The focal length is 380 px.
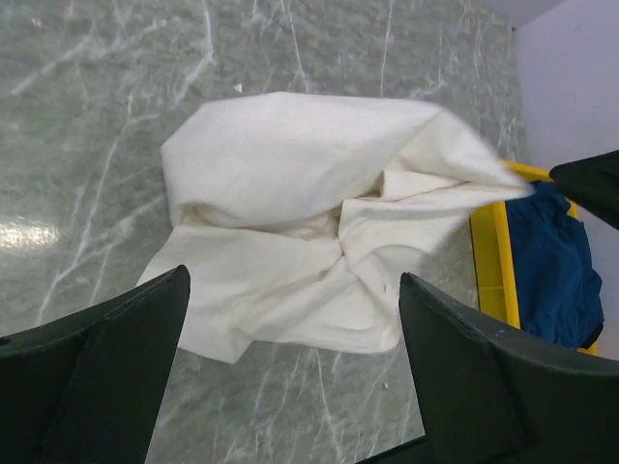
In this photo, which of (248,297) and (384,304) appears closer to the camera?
(248,297)

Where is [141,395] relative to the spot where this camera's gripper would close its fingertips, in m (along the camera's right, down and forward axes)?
(-0.042, 0.029, -0.041)

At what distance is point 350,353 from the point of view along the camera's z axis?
434mm

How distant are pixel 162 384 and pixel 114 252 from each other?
227 mm

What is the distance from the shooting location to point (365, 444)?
429mm

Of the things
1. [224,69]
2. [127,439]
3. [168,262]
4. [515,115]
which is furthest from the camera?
[515,115]

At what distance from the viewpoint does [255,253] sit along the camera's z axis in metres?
0.35

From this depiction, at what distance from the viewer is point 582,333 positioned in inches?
23.87

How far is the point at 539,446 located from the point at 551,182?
0.72 metres

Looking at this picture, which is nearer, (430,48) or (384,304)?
(384,304)

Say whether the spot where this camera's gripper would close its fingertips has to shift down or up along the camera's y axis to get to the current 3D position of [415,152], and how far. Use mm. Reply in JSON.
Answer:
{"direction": "up", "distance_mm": 97}

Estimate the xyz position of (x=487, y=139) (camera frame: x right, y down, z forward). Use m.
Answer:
(0.312, -0.165, 0.652)

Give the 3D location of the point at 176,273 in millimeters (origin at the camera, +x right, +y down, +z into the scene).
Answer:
(-48, 14, 137)

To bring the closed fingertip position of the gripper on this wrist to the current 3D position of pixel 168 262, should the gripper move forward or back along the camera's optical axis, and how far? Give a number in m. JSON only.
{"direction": "forward", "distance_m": 0.181}

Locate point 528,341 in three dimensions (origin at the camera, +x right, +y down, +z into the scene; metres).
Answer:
(0.050, 0.024, 0.085)

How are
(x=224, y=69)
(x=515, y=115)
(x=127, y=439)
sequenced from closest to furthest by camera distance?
(x=127, y=439) → (x=224, y=69) → (x=515, y=115)

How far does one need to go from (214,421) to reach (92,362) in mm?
298

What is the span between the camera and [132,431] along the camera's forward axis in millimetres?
104

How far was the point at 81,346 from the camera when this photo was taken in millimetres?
80

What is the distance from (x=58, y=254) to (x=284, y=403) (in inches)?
9.79

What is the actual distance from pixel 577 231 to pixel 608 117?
0.670 feet

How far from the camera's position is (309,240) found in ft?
1.24

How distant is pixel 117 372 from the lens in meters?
0.10

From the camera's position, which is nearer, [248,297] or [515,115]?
[248,297]

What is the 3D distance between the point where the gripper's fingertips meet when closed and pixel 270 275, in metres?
0.21

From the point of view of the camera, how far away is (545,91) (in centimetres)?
73.4

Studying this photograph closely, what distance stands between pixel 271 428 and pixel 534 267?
435 millimetres
